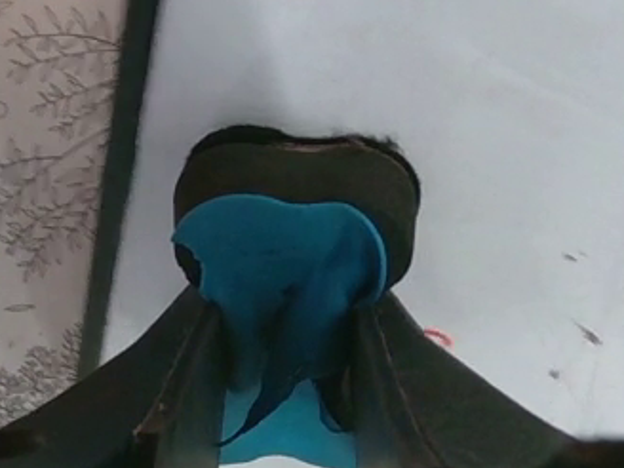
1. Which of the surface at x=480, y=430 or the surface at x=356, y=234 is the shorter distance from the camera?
surface at x=480, y=430
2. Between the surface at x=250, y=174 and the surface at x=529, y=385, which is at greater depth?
surface at x=529, y=385
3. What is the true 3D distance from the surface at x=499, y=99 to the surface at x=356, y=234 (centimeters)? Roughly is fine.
3
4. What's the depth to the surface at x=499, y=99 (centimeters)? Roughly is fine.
12
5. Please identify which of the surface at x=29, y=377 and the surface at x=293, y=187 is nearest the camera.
surface at x=293, y=187
